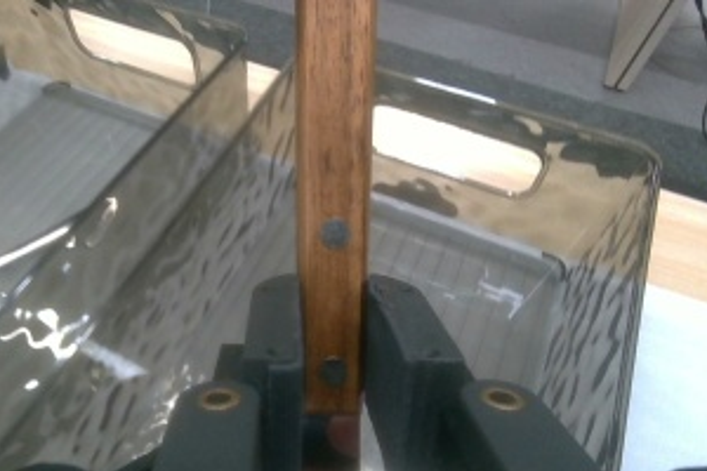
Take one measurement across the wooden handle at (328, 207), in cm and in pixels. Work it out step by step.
True span ≈ 1.2 cm
Edges: (298, 207), (366, 207)
Span in the image = 366 - 298 = 68 px
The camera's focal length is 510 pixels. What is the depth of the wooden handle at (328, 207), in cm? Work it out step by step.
Depth = focal length * true span / span in the image = 510 * 1.2 / 68 = 9.0 cm
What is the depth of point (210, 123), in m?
0.237
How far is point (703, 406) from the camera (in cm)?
22.6
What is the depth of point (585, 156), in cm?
21.0
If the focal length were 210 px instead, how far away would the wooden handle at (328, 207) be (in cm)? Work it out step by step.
Depth = focal length * true span / span in the image = 210 * 1.2 / 68 = 3.7 cm
